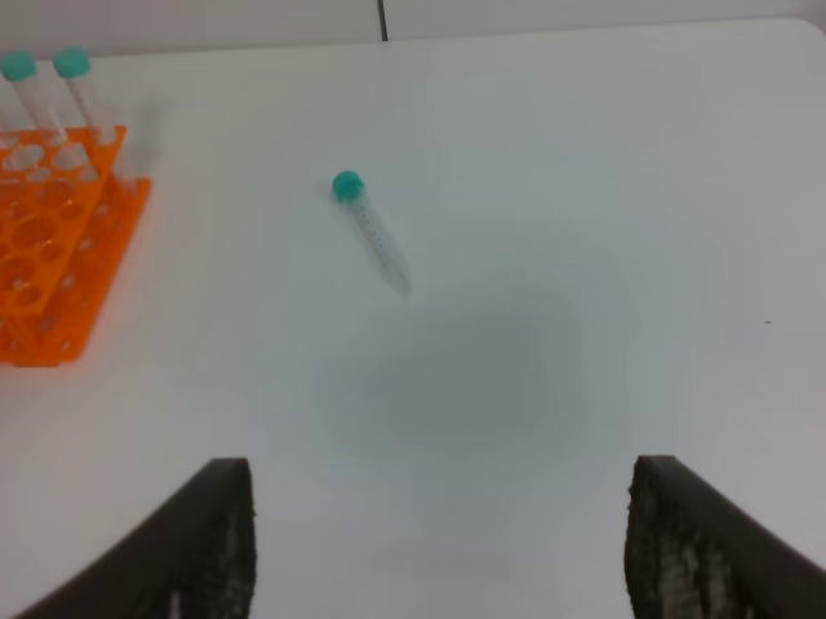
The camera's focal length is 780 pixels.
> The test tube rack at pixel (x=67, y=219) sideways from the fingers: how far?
That's 21 cm to the left.
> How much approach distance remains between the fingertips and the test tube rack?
About 39 cm along the axis.
